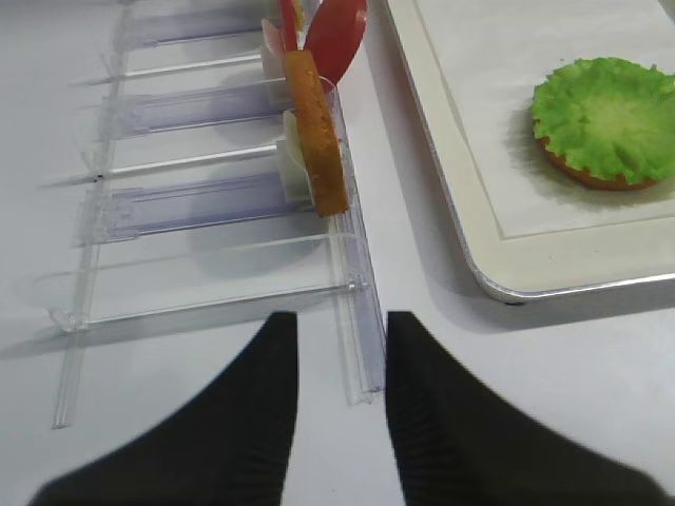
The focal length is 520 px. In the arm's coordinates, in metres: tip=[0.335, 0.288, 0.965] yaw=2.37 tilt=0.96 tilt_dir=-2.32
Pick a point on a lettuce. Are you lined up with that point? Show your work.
Lettuce: pixel (604, 115)
Where the gripper would land if it went straight down: (349, 476)
Offset right in the picture ≈ 0.199 m
Offset up in the picture ≈ 0.242 m
Picture right, in the arm's axes = (cos(yaw), sin(yaw)) = (cos(2.37), sin(2.37)) = (-0.717, 0.697)
Picture up, in the arm's axes = (-sin(yaw), cos(yaw)) = (-0.697, -0.717)
Move = offset right × picture right + offset up × picture up = 0.199 × (-0.717, 0.697) + 0.242 × (-0.697, -0.717) = (-0.311, -0.035) m
New position = tip + move = (0.335, 0.288) + (-0.311, -0.035) = (0.024, 0.253) m
Distance to move = √((-0.311)² + (-0.035)²) = 0.313 m
Lined up (within 0.02 m)? 0.313 ≥ 0.02, so no
